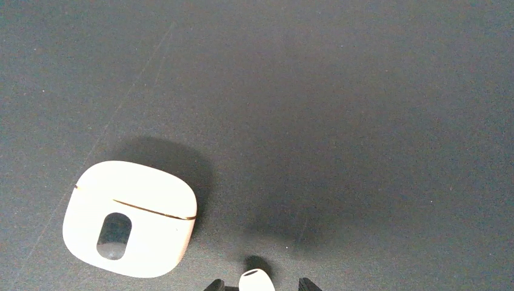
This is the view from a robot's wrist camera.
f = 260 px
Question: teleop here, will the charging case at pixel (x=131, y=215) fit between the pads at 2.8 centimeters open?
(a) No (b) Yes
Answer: (a) No

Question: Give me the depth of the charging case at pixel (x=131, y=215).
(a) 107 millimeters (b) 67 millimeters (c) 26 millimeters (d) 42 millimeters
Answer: (a) 107 millimeters

